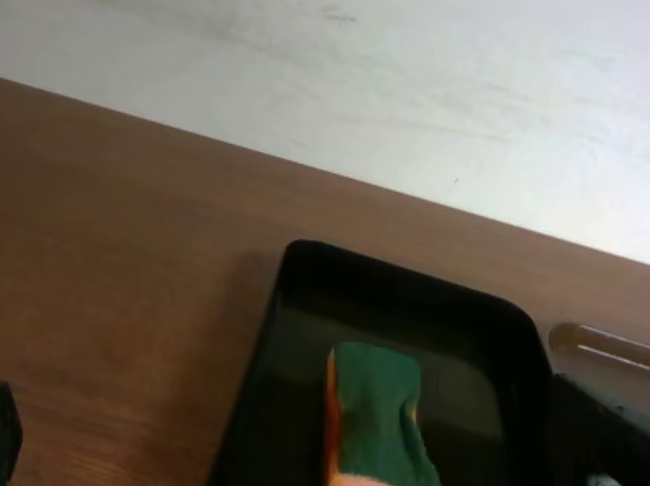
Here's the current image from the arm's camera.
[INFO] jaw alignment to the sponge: Right: 0.048 metres, down: 0.155 metres
